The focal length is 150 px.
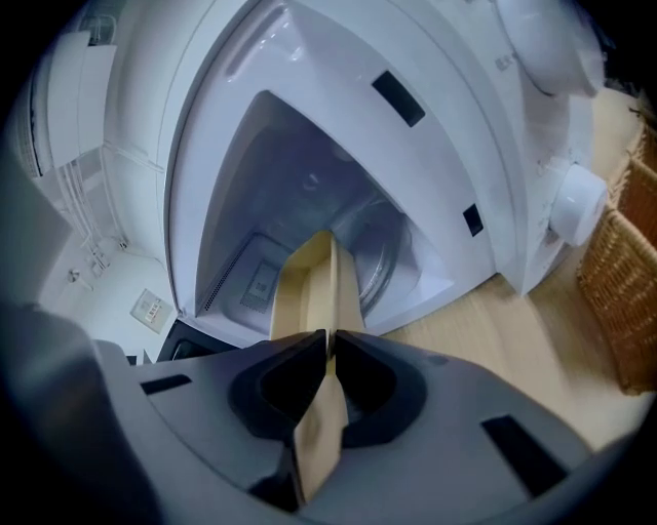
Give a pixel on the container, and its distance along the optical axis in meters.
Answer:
[307,286], 0.225 meters

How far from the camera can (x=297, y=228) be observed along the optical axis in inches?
15.84

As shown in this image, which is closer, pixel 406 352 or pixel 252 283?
pixel 406 352

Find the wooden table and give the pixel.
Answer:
[482, 328]

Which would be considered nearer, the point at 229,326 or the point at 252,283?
the point at 229,326

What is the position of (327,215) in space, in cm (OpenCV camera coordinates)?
(-0.6, -10.7, 37.7)

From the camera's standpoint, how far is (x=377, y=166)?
66mm

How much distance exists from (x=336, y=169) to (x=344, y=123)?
27.8 centimetres

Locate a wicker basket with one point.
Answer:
(625, 277)

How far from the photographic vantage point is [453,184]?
0.215 ft

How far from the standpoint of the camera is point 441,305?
141 mm

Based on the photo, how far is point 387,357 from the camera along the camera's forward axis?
0.066m

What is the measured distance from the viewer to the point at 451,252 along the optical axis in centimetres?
9.7

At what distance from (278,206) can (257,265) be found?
0.504 ft

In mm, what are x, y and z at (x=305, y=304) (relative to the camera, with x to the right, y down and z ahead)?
(-35, 63, 211)

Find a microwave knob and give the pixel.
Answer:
(575, 201)

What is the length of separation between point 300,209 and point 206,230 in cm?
29.1

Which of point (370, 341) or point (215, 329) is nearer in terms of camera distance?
point (370, 341)

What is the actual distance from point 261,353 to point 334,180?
0.333 meters

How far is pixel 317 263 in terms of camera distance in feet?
0.747

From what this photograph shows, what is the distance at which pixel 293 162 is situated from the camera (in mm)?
283
